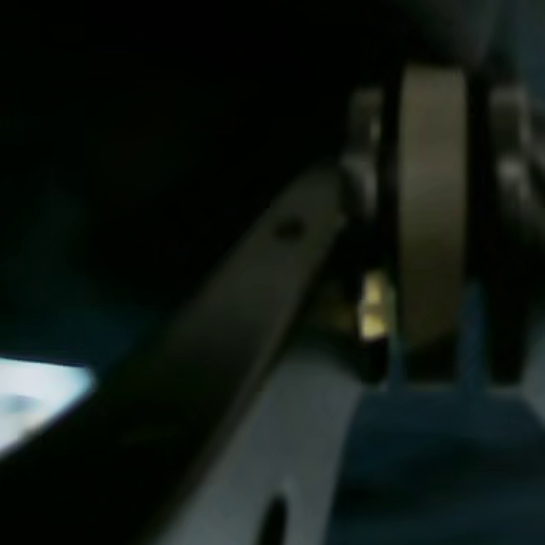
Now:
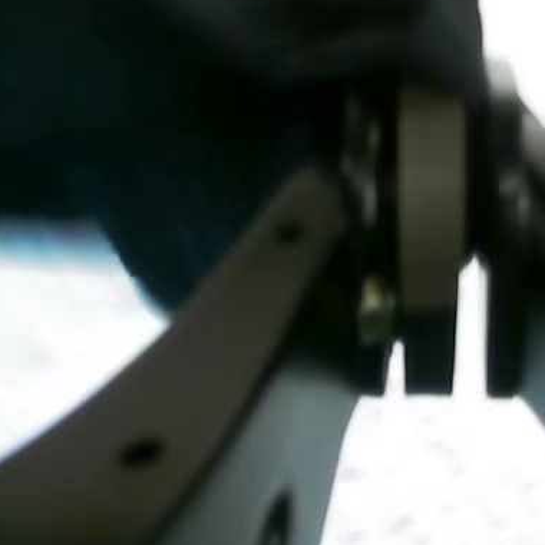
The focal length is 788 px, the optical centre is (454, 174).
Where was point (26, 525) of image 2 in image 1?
on the gripper
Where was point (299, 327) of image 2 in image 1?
on the gripper
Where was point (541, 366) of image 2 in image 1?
on the gripper
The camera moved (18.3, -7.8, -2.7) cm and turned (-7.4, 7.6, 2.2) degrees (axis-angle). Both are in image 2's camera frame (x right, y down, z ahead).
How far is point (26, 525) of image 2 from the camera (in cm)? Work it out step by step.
Same point in image 1: it moves with the camera, so can't triangulate
Depth: about 5.0 cm
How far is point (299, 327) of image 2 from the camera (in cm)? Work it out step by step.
Same point in image 1: it moves with the camera, so can't triangulate
Depth: about 7.4 cm
